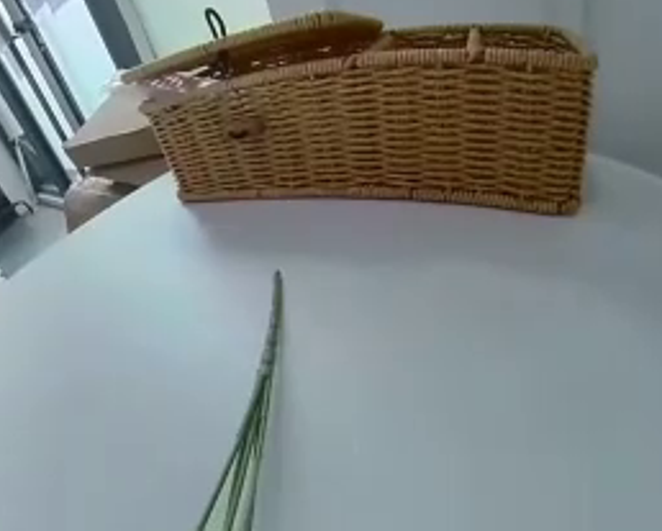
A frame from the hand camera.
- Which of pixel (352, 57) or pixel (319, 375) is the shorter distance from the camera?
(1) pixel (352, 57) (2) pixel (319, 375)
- 2
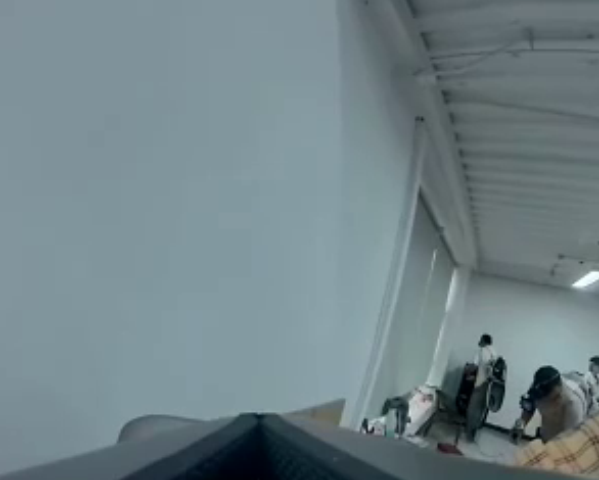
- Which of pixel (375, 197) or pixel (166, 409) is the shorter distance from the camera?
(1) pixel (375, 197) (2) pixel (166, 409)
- 2
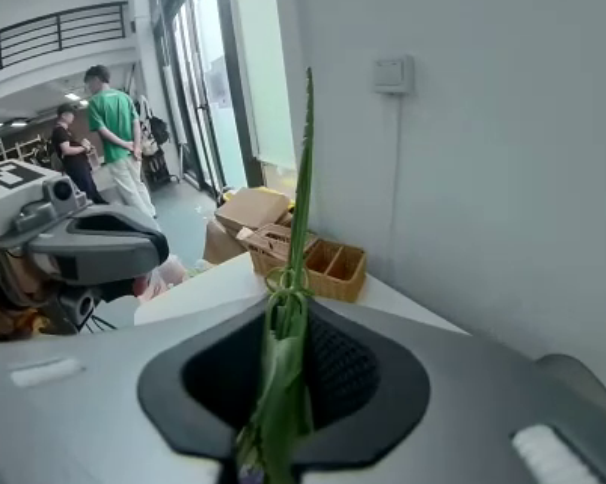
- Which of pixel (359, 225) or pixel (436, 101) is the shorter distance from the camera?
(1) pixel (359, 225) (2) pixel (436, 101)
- 2
